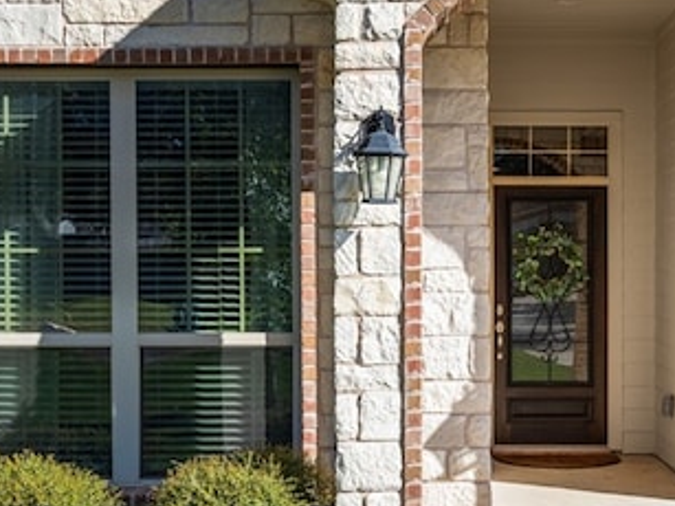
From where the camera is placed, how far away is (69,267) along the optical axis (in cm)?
589

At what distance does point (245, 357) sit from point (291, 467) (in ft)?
2.95

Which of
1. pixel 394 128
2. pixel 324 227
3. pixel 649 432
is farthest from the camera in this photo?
pixel 649 432

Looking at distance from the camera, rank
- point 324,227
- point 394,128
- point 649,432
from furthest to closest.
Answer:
point 649,432 > point 324,227 > point 394,128

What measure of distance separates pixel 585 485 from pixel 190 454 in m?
3.24

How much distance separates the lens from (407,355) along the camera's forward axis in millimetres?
4707

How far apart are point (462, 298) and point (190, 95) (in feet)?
6.52

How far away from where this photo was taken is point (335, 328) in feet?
15.6

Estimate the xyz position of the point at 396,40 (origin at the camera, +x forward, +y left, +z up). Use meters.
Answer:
(4.78, -0.29, 1.02)

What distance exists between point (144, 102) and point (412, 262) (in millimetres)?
2093

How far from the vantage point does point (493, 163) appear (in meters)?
8.83

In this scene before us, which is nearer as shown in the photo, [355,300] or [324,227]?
[355,300]

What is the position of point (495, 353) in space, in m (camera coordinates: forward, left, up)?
(8.88, -1.44, -0.91)

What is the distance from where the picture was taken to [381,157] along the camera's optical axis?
4548mm

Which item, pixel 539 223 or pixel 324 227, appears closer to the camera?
pixel 324 227

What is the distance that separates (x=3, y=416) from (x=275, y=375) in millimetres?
1628

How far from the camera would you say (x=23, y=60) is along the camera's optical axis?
5.79 m

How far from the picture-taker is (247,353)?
582 centimetres

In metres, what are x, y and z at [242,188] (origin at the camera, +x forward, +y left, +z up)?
(5.85, 0.55, 0.38)

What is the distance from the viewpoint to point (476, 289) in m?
5.80

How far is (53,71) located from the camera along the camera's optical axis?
231 inches

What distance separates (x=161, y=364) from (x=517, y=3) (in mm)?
3878

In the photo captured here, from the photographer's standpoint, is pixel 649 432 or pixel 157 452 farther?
pixel 649 432
